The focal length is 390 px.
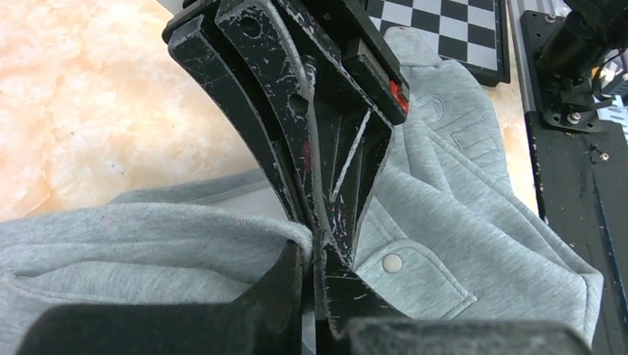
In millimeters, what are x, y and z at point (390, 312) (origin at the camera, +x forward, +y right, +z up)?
(76, 15, -27)

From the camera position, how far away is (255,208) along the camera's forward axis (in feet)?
1.097

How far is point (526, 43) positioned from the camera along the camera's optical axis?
0.512 m

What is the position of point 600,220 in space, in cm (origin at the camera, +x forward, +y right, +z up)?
(38.9, 28.7, -4.3)

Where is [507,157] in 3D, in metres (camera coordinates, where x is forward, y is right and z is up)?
(0.418, 0.207, 0.022)

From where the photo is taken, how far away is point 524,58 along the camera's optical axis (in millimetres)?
501

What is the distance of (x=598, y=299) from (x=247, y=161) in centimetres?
29.4

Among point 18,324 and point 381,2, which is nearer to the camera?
point 18,324

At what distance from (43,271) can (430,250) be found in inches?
11.69

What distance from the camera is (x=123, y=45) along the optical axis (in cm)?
42.2

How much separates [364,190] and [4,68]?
404 mm

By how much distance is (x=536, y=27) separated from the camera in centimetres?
52.3

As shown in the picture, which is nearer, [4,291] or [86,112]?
[4,291]

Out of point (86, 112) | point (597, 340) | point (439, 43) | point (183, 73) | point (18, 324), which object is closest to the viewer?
point (18, 324)

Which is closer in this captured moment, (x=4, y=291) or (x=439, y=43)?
(x=4, y=291)

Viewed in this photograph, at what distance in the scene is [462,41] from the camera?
471 millimetres

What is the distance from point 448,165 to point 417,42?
0.143m

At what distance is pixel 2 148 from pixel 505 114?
50.9cm

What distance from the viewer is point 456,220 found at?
0.299 metres

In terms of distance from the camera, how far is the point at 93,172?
0.345 metres

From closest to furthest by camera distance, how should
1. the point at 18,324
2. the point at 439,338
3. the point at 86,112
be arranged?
the point at 439,338, the point at 18,324, the point at 86,112

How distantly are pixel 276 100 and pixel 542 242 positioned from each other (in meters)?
0.270

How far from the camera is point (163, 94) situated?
39.8cm
